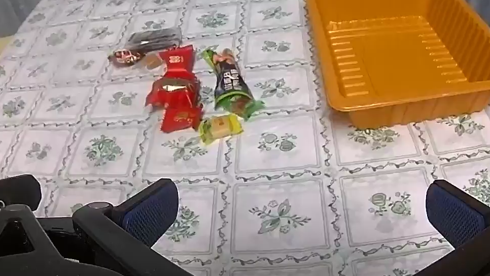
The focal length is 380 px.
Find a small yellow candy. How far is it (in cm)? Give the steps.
Pixel: (220, 127)
Edge pixels: (199, 134), (242, 119)
Apparent size = sqrt((242 - 199)**2 + (134 - 119)**2) = 46 px
True size ~ 5.1 cm
Depth = focal length * true size / apparent size = 380 * 5.1 / 46 = 42.1 cm
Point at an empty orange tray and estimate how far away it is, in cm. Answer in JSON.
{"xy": [425, 108], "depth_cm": 38.0}
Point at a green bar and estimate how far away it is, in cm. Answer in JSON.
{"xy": [230, 84], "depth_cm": 44.9}
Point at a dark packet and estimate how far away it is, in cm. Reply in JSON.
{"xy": [153, 39], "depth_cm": 52.3}
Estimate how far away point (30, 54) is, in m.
0.56
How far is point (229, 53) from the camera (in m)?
0.51
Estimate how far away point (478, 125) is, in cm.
39.4
